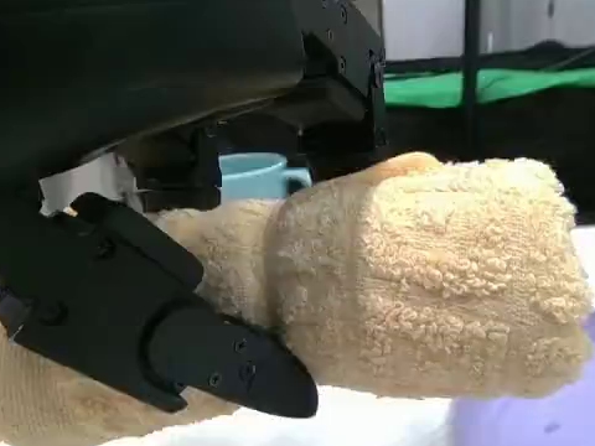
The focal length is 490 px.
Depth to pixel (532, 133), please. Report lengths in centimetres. 69.7 centimetres.
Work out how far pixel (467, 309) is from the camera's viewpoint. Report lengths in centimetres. 9.9 centimetres.
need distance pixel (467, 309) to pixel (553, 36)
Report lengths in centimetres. 175.4 centimetres.
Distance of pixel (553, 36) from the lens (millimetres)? 1531 millimetres.
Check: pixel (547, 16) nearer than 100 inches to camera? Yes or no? Yes.
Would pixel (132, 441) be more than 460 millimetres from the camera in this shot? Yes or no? No.
